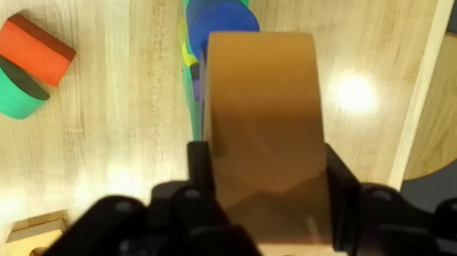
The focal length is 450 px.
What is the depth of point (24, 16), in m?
0.486
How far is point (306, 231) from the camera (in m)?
0.141
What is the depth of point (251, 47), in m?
0.170
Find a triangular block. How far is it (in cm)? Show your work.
Position in the image: (268, 128)
Edges: (207, 146), (324, 141)
Size in the image = √((324 - 207)² + (146 - 141)²) = 117 px
Actual size ≈ 4.0 cm
Depth = focal length × actual size / size in the image = 450 × 4.0 / 117 = 15.4 cm
